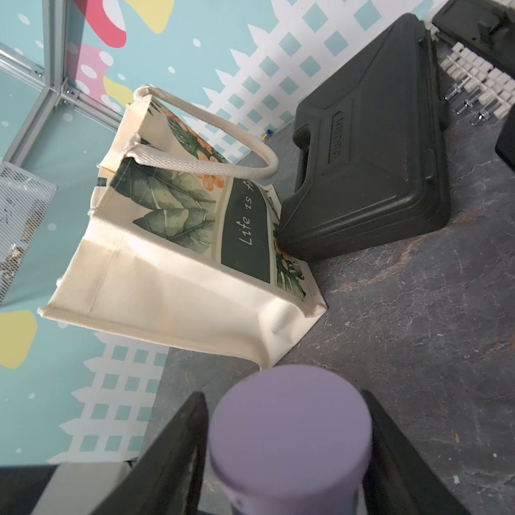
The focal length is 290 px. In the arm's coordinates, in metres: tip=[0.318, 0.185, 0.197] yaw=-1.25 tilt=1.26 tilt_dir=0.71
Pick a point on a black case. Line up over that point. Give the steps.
Black case: pixel (371, 197)
Where the gripper would land: (494, 442)
Offset right in the image ~ -0.013 m
Offset up in the image ~ 0.177 m
Image right, in the arm's axes = (cos(yaw), sin(yaw)) = (cos(-1.25), sin(-1.25)) = (0.315, -0.949)
Image up, in the arm's axes = (-sin(yaw), cos(yaw)) = (0.949, 0.315)
Move = offset right * image right + offset up * image up = -0.013 * (0.315, -0.949) + 0.177 * (0.949, 0.315) = (0.164, 0.068) m
Goal = tip + move = (0.318, 0.185) + (0.164, 0.068) = (0.482, 0.253) m
Length of the move = sqrt(0.164**2 + 0.068**2) = 0.178 m
Lined up already (within 0.02 m)? 0.178 >= 0.02, so no
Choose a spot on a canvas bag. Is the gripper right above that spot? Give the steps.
Canvas bag: pixel (179, 274)
Where the gripper would land: (494, 442)
Offset right in the image ~ -0.169 m
Offset up in the image ~ 0.129 m
Image right, in the arm's axes = (cos(yaw), sin(yaw)) = (cos(-1.25), sin(-1.25)) = (0.315, -0.949)
Image up, in the arm's axes = (-sin(yaw), cos(yaw)) = (0.949, 0.315)
Move = offset right * image right + offset up * image up = -0.169 * (0.315, -0.949) + 0.129 * (0.949, 0.315) = (0.069, 0.201) m
Goal = tip + move = (0.318, 0.185) + (0.069, 0.201) = (0.387, 0.386) m
Length of the move = sqrt(0.069**2 + 0.201**2) = 0.213 m
Lined up (within 0.02 m)? 0.213 >= 0.02, so no
